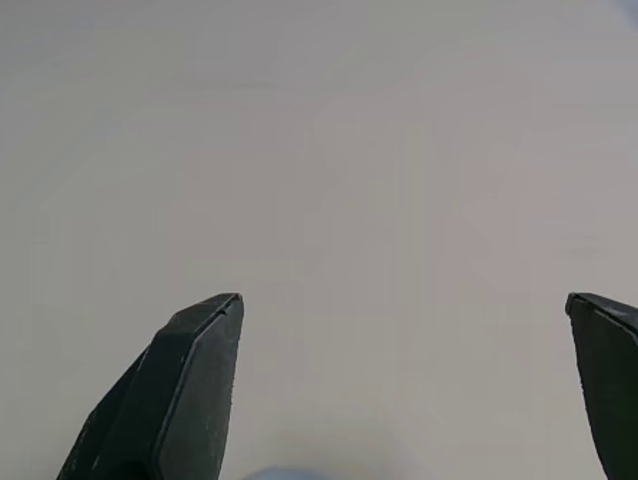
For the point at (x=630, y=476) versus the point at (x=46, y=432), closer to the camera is the point at (x=630, y=476).
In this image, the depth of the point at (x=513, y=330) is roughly 248 millimetres.
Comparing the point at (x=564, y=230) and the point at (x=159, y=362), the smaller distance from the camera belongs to the point at (x=159, y=362).
